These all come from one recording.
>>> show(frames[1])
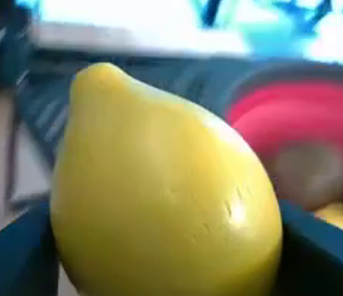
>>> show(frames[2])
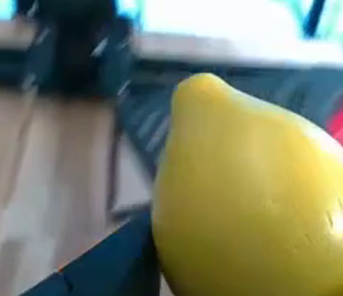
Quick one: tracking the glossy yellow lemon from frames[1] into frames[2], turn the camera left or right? Right
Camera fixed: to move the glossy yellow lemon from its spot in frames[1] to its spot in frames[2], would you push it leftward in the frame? No
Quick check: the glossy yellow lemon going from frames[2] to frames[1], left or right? Left
